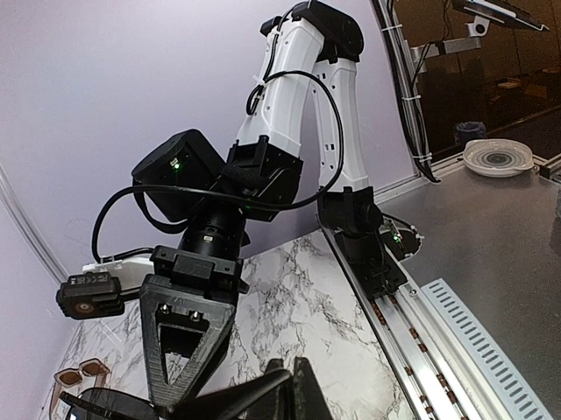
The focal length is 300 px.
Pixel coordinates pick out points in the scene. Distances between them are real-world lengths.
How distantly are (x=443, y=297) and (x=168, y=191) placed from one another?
1.238ft

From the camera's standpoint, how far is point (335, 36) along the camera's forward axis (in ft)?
1.080

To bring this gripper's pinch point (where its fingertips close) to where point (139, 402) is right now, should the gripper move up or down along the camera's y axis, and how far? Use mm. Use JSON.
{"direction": "down", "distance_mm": 63}

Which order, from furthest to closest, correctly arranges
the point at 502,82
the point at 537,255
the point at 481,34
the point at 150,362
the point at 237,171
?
the point at 502,82 > the point at 481,34 > the point at 537,255 > the point at 237,171 > the point at 150,362

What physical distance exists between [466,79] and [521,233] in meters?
2.521

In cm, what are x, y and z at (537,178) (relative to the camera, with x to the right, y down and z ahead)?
(54.9, -8.1, 48.1)

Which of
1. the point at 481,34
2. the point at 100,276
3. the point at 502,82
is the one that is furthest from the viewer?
the point at 502,82

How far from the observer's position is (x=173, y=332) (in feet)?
0.650

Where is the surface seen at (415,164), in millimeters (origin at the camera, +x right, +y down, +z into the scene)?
(316, -125, 673)

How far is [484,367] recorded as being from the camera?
0.260 m

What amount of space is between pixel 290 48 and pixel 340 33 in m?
0.085

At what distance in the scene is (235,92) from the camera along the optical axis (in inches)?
22.32

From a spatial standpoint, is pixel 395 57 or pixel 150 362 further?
pixel 395 57

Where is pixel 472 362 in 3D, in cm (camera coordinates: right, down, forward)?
(22.0, 17.3, 27.2)

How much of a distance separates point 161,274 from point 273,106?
0.675ft

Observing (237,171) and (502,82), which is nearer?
(237,171)

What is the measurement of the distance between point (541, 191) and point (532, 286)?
268 millimetres

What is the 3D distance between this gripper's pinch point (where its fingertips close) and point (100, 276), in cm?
17.3

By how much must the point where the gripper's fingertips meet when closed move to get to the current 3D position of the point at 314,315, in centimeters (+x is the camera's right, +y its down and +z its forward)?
(4.2, 10.0, 34.5)

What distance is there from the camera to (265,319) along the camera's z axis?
46.7 cm

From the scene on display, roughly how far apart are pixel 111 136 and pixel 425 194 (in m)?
0.709

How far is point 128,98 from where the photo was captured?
1.761ft

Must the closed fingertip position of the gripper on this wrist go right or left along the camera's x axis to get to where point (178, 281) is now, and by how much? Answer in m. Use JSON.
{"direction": "left", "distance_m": 0.073}

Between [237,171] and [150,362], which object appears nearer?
[150,362]

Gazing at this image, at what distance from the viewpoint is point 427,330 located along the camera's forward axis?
339 millimetres

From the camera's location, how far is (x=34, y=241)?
60.9 centimetres

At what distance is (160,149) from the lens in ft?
0.811
